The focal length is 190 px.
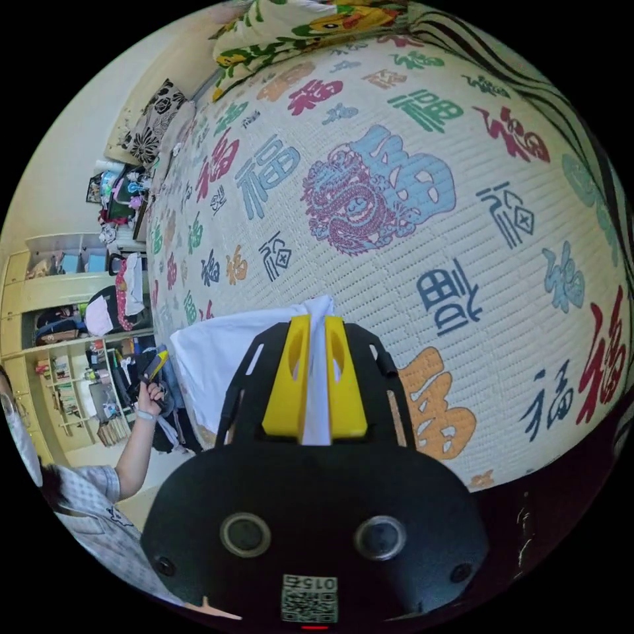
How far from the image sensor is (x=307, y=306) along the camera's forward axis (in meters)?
0.231

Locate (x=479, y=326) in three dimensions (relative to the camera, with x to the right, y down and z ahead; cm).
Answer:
(16.2, 0.3, 14.5)

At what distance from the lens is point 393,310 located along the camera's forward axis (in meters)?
0.185

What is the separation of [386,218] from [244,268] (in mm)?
230

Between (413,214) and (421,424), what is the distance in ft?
0.763

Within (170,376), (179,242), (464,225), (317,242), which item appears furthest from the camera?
(170,376)

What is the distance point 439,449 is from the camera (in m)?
0.172

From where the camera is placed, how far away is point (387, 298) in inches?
7.32

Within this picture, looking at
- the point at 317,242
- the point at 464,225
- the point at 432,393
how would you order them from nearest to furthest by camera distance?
the point at 464,225
the point at 432,393
the point at 317,242

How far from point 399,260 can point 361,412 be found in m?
0.163

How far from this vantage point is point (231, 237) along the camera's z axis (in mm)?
302

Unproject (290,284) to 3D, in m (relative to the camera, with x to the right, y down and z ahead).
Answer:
(-0.037, -0.052, 0.248)

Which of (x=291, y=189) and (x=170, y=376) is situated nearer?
(x=291, y=189)

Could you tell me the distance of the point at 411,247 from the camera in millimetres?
168

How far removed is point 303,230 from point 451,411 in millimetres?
283

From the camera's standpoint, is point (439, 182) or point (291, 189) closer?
point (439, 182)

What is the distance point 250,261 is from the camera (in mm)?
281

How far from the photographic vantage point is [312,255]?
22.3 cm

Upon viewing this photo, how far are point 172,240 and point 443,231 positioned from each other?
0.747 m

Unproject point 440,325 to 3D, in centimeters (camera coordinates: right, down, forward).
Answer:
(12.2, 0.2, 16.4)

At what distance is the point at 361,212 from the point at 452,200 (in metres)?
0.102

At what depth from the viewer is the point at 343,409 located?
0.216 feet

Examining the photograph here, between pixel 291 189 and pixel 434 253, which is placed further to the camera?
pixel 291 189
